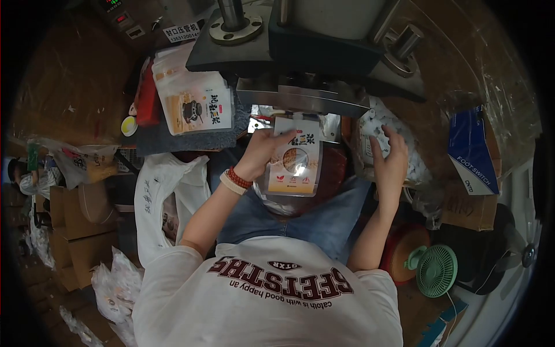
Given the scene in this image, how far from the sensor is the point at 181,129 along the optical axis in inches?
14.97

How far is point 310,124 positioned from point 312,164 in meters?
0.08

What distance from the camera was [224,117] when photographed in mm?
385

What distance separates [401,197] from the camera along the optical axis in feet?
2.64

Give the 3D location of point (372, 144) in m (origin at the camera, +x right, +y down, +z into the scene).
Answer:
(0.179, -0.064, 0.290)

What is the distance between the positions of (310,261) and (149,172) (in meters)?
0.48

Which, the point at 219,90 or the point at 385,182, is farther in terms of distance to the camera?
the point at 219,90

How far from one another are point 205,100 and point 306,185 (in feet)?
0.98

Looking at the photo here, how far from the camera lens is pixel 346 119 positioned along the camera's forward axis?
38.8 cm

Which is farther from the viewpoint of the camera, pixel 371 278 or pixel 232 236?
pixel 232 236

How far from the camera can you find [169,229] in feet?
2.04

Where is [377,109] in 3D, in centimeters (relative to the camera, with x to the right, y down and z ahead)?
(24.3, -16.7, 35.2)

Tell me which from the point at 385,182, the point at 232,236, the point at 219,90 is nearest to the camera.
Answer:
the point at 385,182

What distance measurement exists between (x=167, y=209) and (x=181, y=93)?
16.51 inches

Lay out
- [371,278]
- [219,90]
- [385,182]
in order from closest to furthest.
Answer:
[385,182], [371,278], [219,90]

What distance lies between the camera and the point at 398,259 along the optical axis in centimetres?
62.8

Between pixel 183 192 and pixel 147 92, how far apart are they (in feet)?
1.23

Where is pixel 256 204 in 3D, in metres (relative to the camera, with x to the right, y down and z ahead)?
(-0.060, 0.082, 0.561)

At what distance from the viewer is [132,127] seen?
14.69 inches

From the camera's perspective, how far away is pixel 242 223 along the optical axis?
0.51 m

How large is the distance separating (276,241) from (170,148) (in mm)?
341

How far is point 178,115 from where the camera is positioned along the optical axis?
366mm
